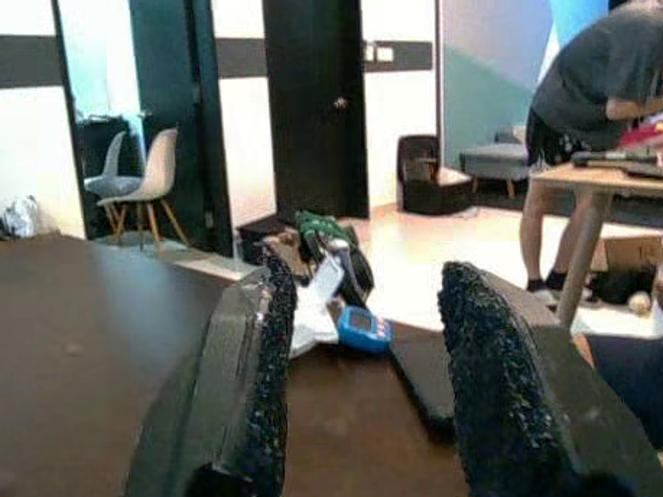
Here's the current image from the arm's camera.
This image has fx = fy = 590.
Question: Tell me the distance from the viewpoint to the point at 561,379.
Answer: About 7.7 cm.

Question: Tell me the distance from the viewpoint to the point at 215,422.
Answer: About 7.1 cm.

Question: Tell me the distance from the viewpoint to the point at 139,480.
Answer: About 6.9 cm.

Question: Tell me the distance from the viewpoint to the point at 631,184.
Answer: About 122.2 cm.

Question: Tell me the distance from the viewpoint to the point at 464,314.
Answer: About 10.2 cm.

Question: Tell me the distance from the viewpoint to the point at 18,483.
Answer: About 41.9 cm.

